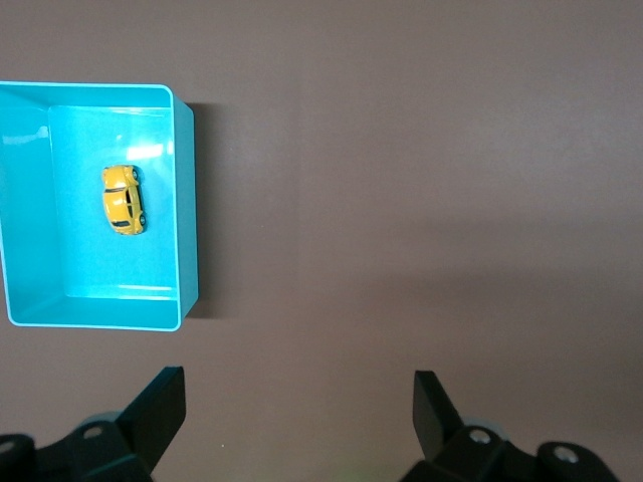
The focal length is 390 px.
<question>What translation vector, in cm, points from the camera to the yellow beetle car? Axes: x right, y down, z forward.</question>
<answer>(-29.3, -6.7, 56.5)</answer>
